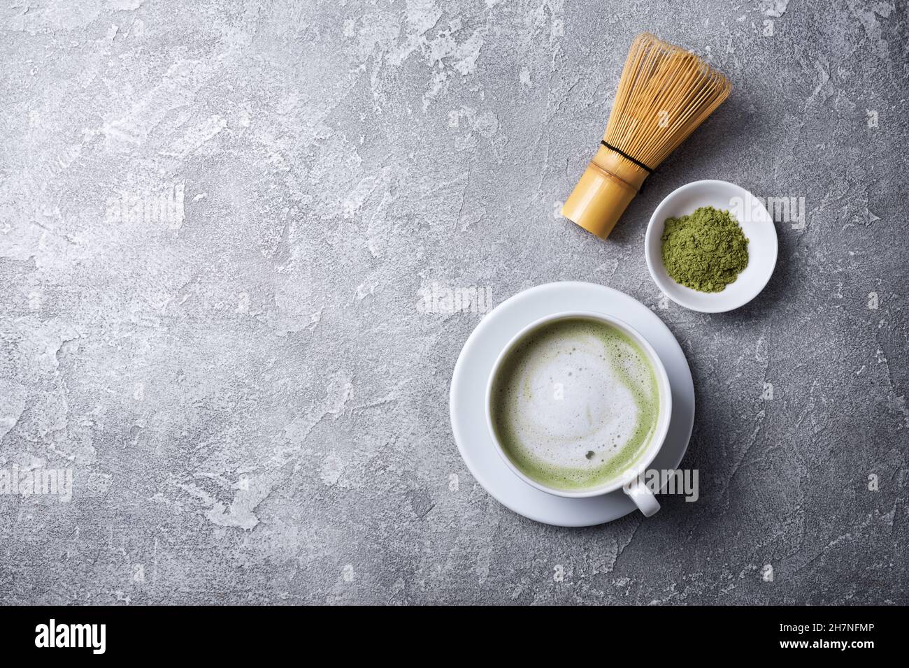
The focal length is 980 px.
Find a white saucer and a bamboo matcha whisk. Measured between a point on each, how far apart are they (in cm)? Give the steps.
White saucer: at (482, 369), depth: about 57.8 cm
Bamboo matcha whisk: at (644, 127), depth: about 58.2 cm
Gap across the image: about 17.4 cm
Depth gap = 58.2 - 57.8 = 0.4 cm
Distance = sqrt(gap across the image^2 + depth gap^2) = sqrt(17.4^2 + 0.4^2) = 17.4 cm
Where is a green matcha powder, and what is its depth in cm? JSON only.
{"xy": [705, 249], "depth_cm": 58.5}
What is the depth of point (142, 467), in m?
0.617
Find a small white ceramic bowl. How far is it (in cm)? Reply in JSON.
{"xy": [750, 228], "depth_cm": 59.6}
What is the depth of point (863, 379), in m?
0.610
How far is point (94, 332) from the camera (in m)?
0.622
